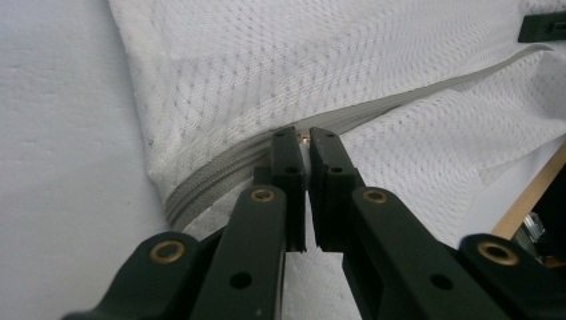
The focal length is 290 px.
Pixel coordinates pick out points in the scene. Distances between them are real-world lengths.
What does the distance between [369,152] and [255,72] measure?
0.230 feet

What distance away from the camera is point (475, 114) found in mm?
199

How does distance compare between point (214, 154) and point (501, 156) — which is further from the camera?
point (501, 156)

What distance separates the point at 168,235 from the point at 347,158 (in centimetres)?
5.5

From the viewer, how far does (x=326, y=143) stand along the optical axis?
9.9cm

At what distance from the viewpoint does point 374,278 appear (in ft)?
0.217

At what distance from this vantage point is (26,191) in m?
0.087

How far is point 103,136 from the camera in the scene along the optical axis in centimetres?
10.2

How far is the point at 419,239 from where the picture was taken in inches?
2.37

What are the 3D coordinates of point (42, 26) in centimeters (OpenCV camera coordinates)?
(-8.7, -4.8, 10.3)

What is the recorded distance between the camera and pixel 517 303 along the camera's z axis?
49 millimetres

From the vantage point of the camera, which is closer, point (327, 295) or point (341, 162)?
point (341, 162)

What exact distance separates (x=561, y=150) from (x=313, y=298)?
0.357m

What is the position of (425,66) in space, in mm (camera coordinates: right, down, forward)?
(95, -63, 193)

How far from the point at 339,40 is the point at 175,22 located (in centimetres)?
8.8

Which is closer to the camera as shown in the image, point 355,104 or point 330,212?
point 330,212

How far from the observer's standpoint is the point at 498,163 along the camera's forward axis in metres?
0.212
